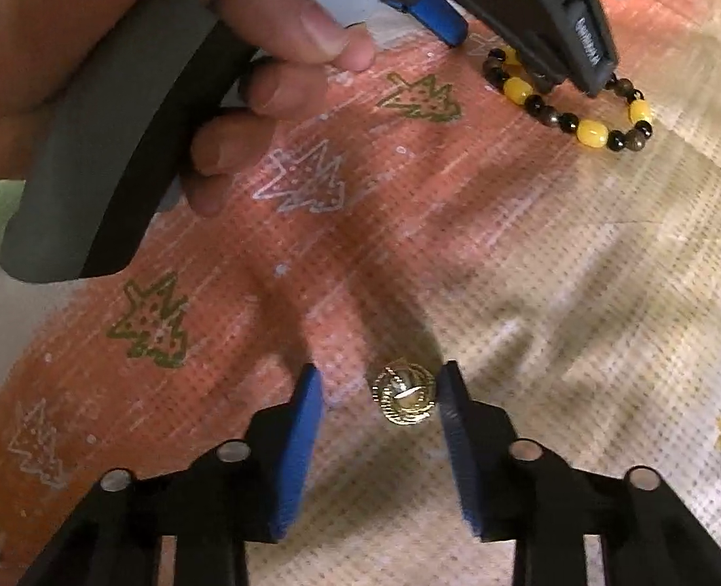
Compute the depth of the gold ornament at (405,397) in camera coordinates. (in centimetres) Digits only. 12.1
Say the depth of the point at (186,41). (in centimetres) Digits only. 6.6
Which of these two is further from the camera: the point at (308,483), the point at (403,259)? point at (403,259)
What's the 3D distance the gold ornament at (405,397) to the point at (403,259)? (in centimetres) Digits only. 4.7
How much further from the lens than the point at (388,324) is the point at (246,221)? (in centimetres) Digits only. 2.0
I'm wondering how far the point at (670,178) is from the point at (308,483). (in centimetres) Digits only. 19.1
